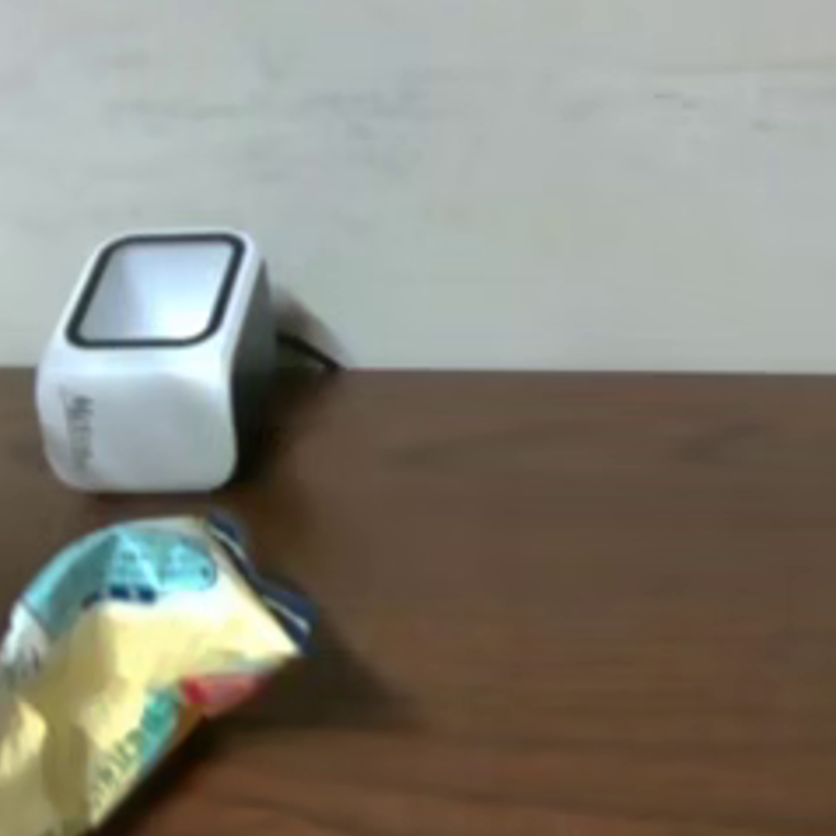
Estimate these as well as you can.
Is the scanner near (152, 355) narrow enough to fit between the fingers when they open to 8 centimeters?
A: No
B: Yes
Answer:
A
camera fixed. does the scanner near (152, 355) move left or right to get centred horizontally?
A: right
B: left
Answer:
A
